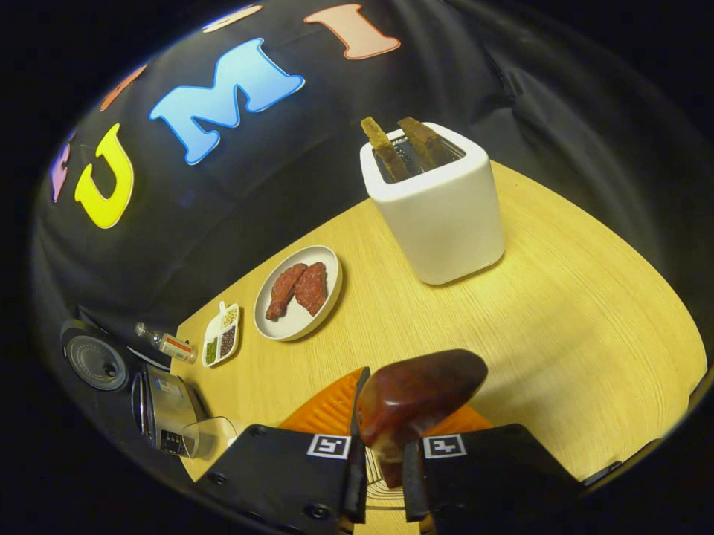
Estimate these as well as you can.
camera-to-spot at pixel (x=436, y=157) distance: 0.18 metres
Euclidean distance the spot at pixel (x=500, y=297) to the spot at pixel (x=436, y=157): 0.18 metres
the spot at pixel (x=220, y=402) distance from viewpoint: 0.36 metres
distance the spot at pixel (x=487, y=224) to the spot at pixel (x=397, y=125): 0.46 metres
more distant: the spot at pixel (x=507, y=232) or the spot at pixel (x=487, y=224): the spot at pixel (x=507, y=232)
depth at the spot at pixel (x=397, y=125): 0.50 metres
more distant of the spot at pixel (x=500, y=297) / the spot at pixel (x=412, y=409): the spot at pixel (x=500, y=297)
